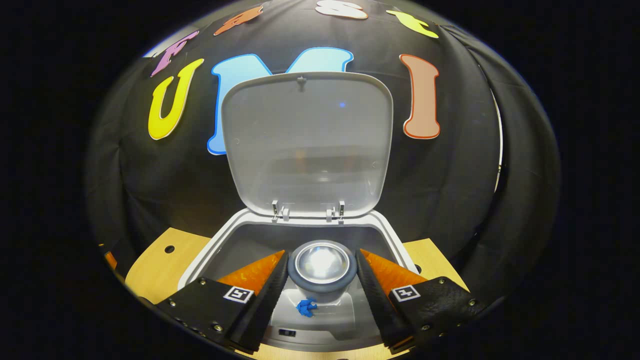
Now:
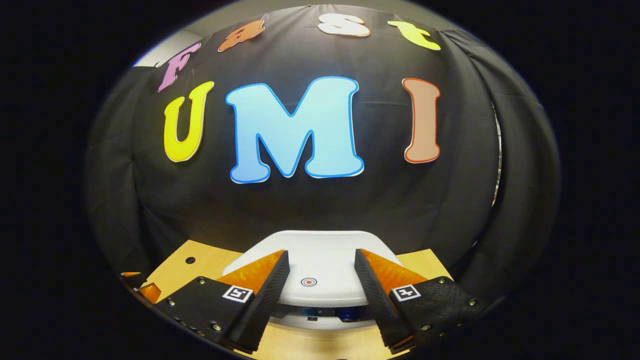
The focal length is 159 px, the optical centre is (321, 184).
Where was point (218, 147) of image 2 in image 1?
[199, 121]
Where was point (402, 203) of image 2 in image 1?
[401, 183]
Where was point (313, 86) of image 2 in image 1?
[305, 55]
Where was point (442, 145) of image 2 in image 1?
[442, 124]
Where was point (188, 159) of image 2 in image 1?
[168, 135]
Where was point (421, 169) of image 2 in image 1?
[421, 147]
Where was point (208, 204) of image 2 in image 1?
[186, 185]
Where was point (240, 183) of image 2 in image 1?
[217, 154]
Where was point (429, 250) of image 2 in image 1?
[428, 239]
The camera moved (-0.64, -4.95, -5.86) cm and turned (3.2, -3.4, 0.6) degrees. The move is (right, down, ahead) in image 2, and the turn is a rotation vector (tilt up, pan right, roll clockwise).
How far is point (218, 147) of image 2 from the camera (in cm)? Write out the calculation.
In image 1: (199, 121)
Lens distortion: too large to triangulate
Depth by eye ≈ 37.6 cm
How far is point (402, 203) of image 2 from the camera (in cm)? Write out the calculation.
In image 1: (401, 183)
Lens distortion: too large to triangulate
Depth by eye ≈ 45.2 cm
